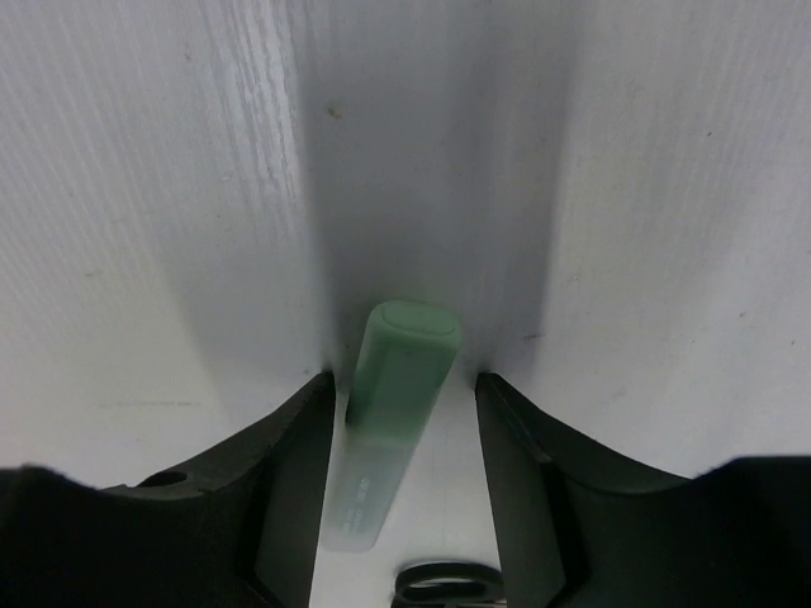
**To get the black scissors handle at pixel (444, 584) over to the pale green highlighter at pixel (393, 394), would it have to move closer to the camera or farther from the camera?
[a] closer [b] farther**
a

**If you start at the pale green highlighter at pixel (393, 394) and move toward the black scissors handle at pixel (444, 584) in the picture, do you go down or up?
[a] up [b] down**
b

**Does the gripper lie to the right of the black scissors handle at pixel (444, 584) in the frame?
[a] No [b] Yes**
a

